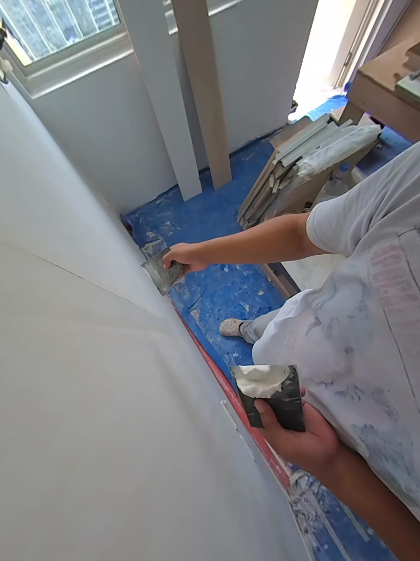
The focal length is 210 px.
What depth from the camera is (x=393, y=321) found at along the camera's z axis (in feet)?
0.70

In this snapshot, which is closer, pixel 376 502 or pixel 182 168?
pixel 376 502

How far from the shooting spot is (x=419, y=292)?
0.19 meters

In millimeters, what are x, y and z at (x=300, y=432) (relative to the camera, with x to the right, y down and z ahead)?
(126, 212, 292)

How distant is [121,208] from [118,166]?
36.3cm

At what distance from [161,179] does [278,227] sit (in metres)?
1.65

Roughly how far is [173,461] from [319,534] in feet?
4.98

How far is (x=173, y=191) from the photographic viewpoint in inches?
74.41

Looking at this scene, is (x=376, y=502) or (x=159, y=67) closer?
(x=376, y=502)

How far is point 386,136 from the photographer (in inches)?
71.72

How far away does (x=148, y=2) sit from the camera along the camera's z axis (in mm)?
874

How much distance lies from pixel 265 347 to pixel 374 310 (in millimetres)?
339

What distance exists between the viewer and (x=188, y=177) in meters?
1.72

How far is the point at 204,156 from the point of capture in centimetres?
167.7

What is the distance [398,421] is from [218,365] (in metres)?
1.25

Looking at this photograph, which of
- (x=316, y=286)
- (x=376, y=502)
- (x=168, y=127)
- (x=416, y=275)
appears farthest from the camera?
(x=168, y=127)

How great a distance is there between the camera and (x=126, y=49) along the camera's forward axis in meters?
1.00

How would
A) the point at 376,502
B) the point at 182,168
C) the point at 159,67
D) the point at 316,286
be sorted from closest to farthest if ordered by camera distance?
1. the point at 376,502
2. the point at 316,286
3. the point at 159,67
4. the point at 182,168

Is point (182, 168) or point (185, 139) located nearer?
point (185, 139)

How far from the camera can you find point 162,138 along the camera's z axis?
4.821ft

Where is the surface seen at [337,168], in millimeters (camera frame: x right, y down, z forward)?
(583, -511, 959)

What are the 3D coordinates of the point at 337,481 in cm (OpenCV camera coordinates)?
(17.3, 27.3, 28.5)

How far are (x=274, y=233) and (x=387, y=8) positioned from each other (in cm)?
261.6
